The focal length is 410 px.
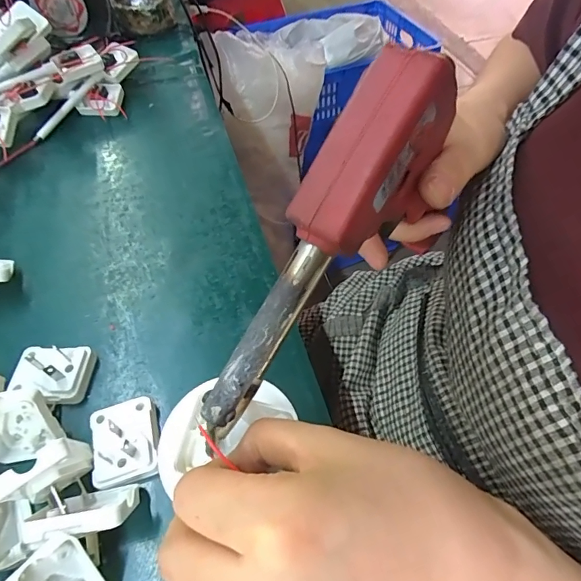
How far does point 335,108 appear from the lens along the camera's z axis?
127.3cm

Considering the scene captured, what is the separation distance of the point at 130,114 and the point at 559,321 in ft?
1.560

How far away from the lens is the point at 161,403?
28.0 centimetres

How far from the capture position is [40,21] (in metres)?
0.441

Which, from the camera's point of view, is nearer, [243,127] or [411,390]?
[411,390]

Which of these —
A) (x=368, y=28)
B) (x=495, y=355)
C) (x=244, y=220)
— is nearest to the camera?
(x=495, y=355)

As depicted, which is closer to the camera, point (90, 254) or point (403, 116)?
point (403, 116)

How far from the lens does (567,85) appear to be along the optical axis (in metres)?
0.186

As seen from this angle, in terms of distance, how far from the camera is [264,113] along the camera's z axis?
2.880 feet

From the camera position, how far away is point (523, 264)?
0.560 ft

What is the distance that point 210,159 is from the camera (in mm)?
425

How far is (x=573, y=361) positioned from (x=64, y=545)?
0.235 m

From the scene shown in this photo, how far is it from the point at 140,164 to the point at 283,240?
65.8 centimetres

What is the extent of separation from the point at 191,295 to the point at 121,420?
0.104 meters

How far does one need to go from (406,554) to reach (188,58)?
0.585 meters

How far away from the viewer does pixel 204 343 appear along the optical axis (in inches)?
11.87

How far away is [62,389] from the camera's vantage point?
0.896ft

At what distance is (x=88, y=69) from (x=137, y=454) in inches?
16.48

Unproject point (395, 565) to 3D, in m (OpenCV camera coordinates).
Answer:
(0.031, 0.080, 0.122)

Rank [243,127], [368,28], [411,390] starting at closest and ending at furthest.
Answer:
[411,390] → [243,127] → [368,28]

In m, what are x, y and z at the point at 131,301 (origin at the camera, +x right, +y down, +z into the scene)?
(-0.123, 0.009, 0.326)

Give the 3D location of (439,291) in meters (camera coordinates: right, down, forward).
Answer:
(0.130, 0.000, 0.358)
